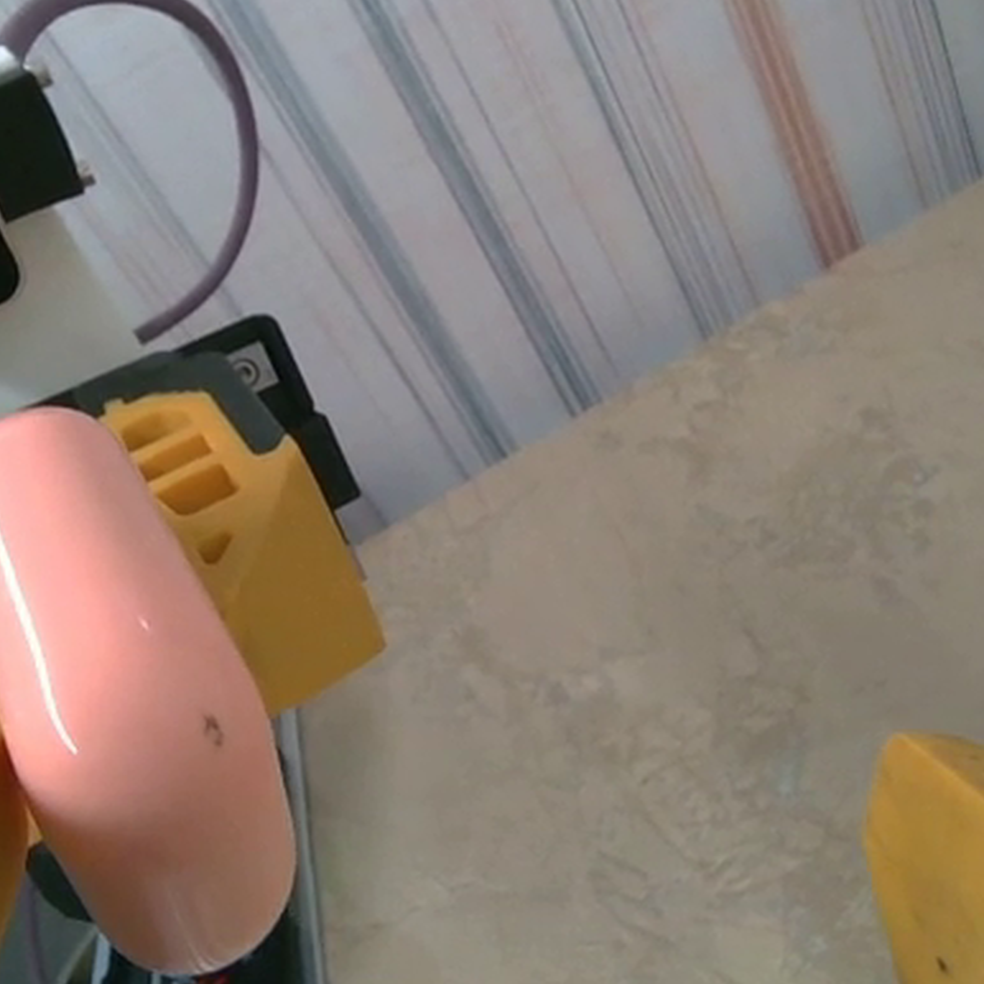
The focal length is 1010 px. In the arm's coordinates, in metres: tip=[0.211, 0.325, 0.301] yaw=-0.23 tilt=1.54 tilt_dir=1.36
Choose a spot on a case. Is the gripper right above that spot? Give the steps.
Case: pixel (113, 676)
Spot straight below the gripper: below the picture
Offset right in the picture ≈ -0.019 m
Offset up in the picture ≈ 0.000 m
Picture right, in the arm's axes = (cos(yaw), sin(yaw)) = (cos(-0.23), sin(-0.23)) = (0.974, -0.228)
Picture up, in the arm's axes = (-sin(yaw), cos(yaw)) = (0.228, 0.974)
Move = offset right · picture right + offset up · picture up = -0.019 · (0.974, -0.228) + 0.000 · (0.228, 0.974) = (-0.019, 0.004) m
Goal = tip + move = (0.211, 0.325) + (-0.019, 0.004) = (0.192, 0.329) m
Length of the move = √((-0.019)² + 0.004²) = 0.019 m
Lined up (within 0.02 m)? 0.019 < 0.02, so yes
